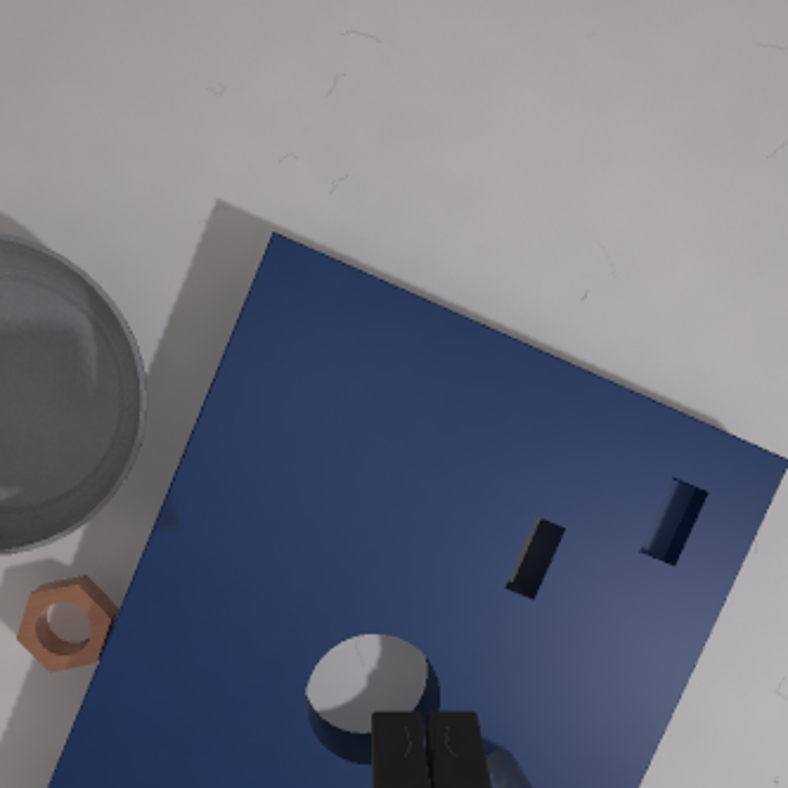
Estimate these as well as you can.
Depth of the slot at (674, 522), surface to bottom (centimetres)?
approx. 0.7 cm
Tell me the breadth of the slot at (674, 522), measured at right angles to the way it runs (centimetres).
approx. 0.9 cm
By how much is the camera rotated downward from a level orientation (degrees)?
approx. 82°
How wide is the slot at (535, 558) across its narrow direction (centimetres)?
approx. 0.8 cm
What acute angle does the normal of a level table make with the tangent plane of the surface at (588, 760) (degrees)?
approx. 90°
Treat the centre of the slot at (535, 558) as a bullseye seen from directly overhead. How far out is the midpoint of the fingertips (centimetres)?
approx. 4.0 cm
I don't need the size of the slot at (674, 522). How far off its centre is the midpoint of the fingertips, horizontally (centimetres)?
approx. 7.3 cm
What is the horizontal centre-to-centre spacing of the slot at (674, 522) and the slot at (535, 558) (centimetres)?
approx. 3.4 cm
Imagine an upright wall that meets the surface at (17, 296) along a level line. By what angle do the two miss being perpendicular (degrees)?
approx. 0°
